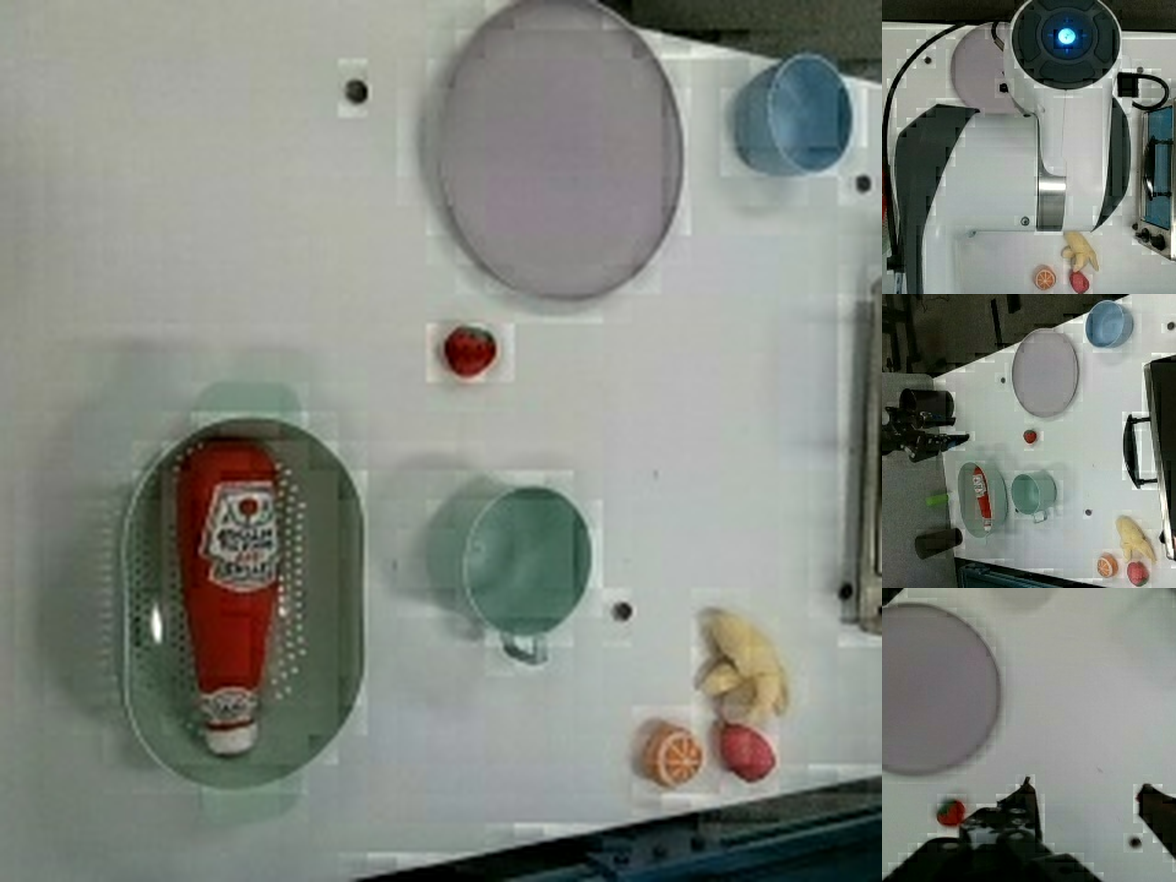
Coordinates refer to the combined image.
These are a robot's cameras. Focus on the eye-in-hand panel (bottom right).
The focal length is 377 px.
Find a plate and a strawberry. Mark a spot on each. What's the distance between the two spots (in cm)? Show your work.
Plate: pixel (914, 690), depth ≈ 53.1 cm
Strawberry: pixel (952, 811), depth ≈ 54.1 cm
Offset in the image plane ≈ 18.0 cm
Depth offset = 54.1 − 53.1 = 1.0 cm
Total distance = √(offset in the image plane² + depth offset²) = √(18.0² + 1.0²) = 18.0 cm
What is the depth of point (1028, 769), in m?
0.543
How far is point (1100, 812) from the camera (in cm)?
54.1
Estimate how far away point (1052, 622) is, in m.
0.560
